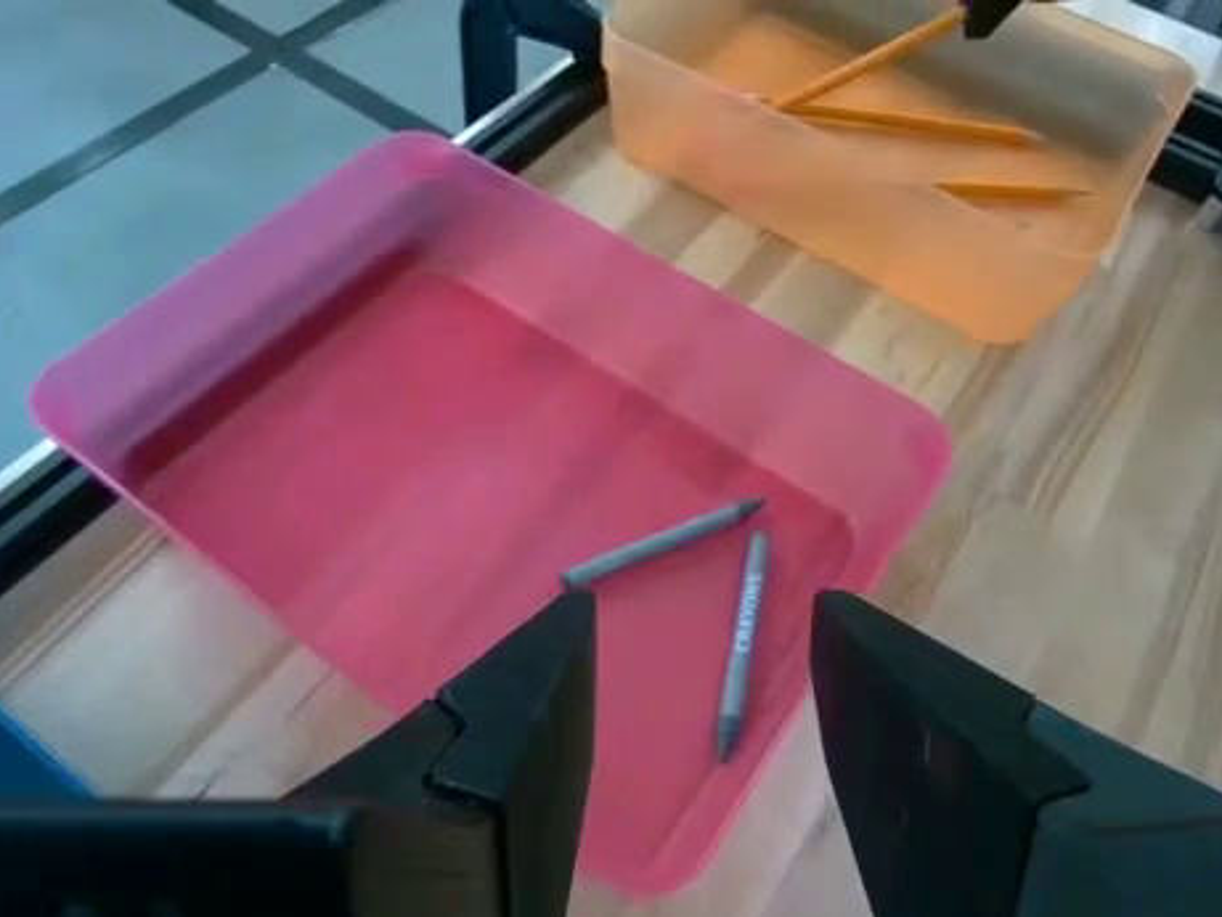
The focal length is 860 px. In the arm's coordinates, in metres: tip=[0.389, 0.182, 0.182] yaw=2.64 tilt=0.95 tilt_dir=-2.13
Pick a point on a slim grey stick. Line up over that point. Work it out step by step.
Slim grey stick: at (706, 526)
Going straight down, the gripper lands at: (627, 892)
Offset right in the picture: about 0.030 m
Offset up in the picture: about 0.130 m
Picture right, in the arm's axes = (cos(yaw), sin(yaw)) = (cos(2.64), sin(2.64)) = (-0.877, 0.481)
Picture up, in the arm's axes = (-sin(yaw), cos(yaw)) = (-0.481, -0.877)
Move = offset right * picture right + offset up * picture up = 0.030 * (-0.877, 0.481) + 0.130 * (-0.481, -0.877) = (-0.089, -0.100) m
New position = tip + move = (0.389, 0.182) + (-0.089, -0.100) = (0.300, 0.082) m
Length of the move = sqrt((-0.089)^2 + (-0.100)^2) = 0.134 m
Lined up before the move (within 0.02 m)? 0.134 >= 0.02, so no
